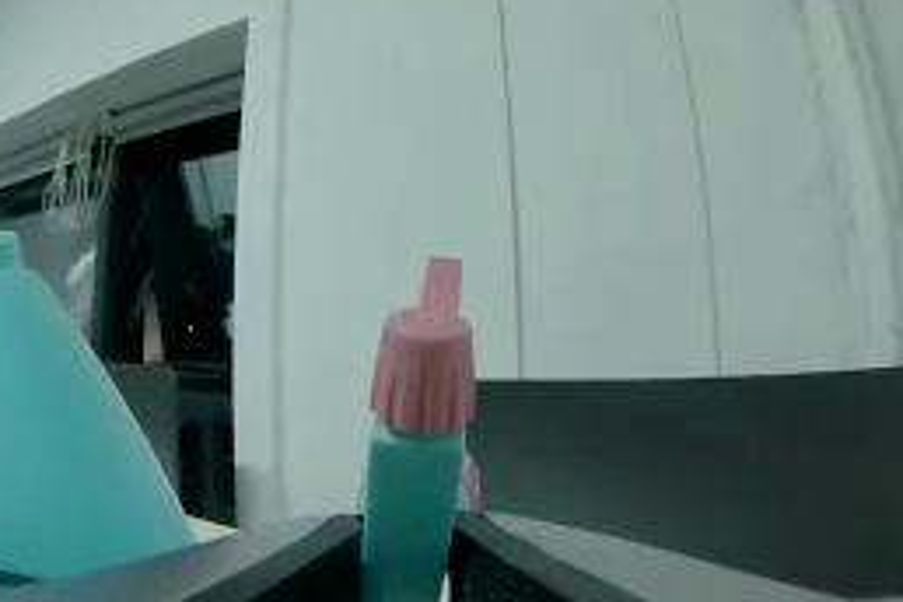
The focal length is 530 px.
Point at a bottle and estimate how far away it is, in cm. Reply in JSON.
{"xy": [425, 365], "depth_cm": 8.7}
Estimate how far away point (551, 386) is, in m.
0.538
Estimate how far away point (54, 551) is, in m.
0.097
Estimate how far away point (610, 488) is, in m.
0.497
